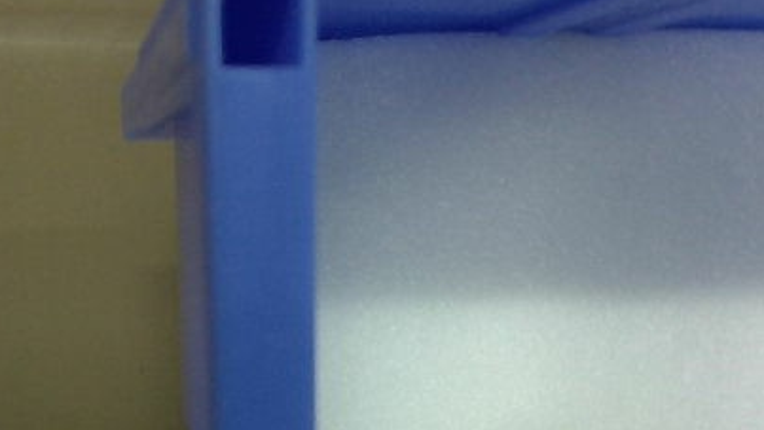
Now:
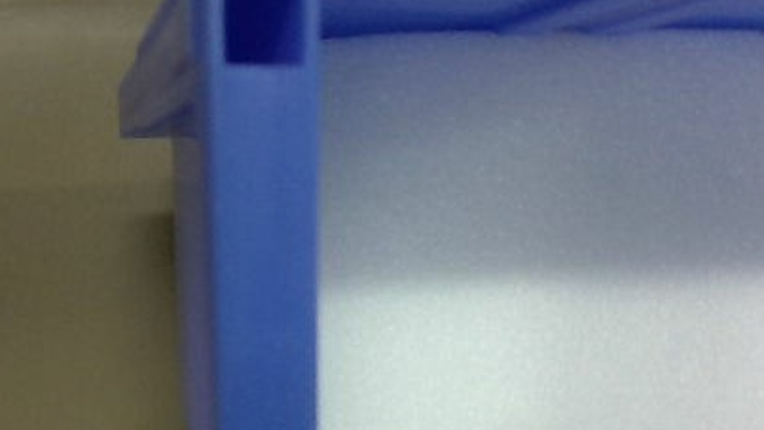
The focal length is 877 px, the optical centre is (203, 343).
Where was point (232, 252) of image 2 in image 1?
moved
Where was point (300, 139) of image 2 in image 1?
moved
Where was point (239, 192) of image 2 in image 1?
moved
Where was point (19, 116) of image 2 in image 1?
out of view
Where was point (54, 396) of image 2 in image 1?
out of view
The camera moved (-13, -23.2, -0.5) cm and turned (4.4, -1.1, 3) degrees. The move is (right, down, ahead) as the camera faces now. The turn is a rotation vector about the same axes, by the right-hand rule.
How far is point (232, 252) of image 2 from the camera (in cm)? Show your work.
Match in image 1: it moved, so can't triangulate
Depth by eye ≈ 9.0 cm
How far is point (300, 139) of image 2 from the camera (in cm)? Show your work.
Match in image 1: it moved, so can't triangulate
Depth by eye ≈ 8.8 cm
